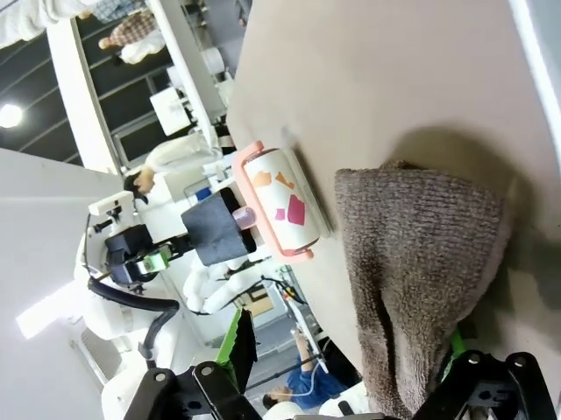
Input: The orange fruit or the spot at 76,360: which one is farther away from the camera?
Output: not in view
Input: Give a pixel on the cloth, and its distance along the optical axis in millimeters.
Output: 421,263, 110 mm
